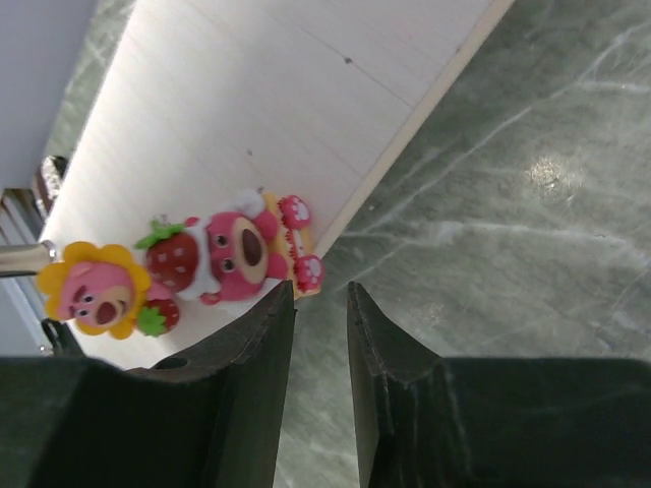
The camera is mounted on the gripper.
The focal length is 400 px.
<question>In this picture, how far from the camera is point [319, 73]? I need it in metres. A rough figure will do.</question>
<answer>0.18</answer>
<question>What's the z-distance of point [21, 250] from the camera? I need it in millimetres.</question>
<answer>294</answer>
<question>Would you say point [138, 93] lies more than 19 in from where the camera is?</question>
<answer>no</answer>
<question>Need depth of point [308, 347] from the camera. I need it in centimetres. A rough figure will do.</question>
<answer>27</answer>
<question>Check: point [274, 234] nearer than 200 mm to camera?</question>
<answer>yes</answer>
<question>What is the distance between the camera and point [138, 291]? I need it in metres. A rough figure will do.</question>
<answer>0.22</answer>
